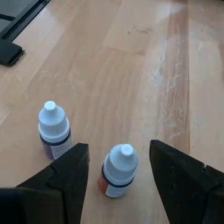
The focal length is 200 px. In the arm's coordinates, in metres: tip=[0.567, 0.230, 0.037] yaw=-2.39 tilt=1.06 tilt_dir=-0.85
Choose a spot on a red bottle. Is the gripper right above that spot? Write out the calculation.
Red bottle: pixel (118, 170)
Spot straight below the gripper: (114, 172)
Error right in the picture ≈ -0.002 m
Error up in the picture ≈ -0.015 m
Picture right, in the arm's axes = (cos(yaw), sin(yaw)) = (cos(-2.39), sin(-2.39)) = (-0.731, -0.683)
Picture up, in the arm's axes = (-sin(yaw), cos(yaw)) = (0.683, -0.731)
Move = error right × picture right + error up × picture up = -0.002 × (-0.731, -0.683) + (-0.015) × (0.683, -0.731) = (-0.009, 0.012) m
Target = tip + move = (0.567, 0.230) + (-0.009, 0.012) = (0.558, 0.242) m
Length of the move = √((-0.009)² + 0.012²) = 0.015 m
Lined up (within 0.02 m)? 0.015 < 0.02, so yes
